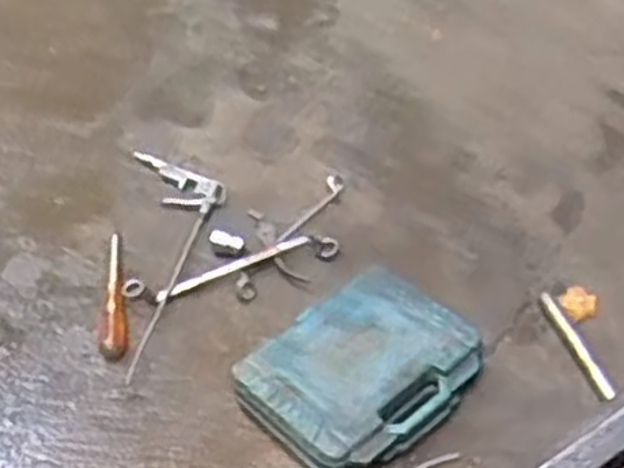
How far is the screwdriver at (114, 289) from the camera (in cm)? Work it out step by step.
Edges: (114, 232), (113, 361)
Physical size parallel to the image plane ≈ 15.5 cm
Apparent size = √((114 - 113)² + (361 - 232)²) = 129 px
Focal length ≈ 930 px
Depth = focal length × physical size / apparent size = 930 × 15.5 / 129 = 111.7 cm
